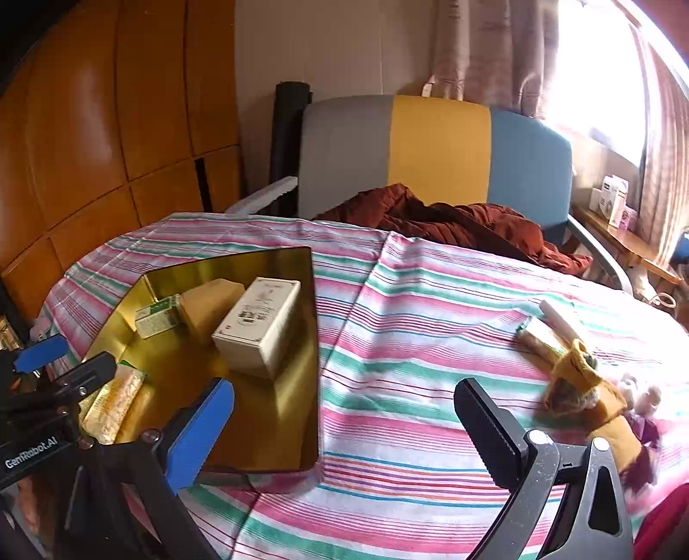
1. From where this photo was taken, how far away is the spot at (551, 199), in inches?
28.3 inches.
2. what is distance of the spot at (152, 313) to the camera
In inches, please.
11.0 inches.
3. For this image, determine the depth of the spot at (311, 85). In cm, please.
97.5 centimeters.
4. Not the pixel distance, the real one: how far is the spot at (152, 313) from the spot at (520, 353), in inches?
17.9 inches.
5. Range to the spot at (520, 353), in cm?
25.4 centimeters.
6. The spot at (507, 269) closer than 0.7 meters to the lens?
Yes.
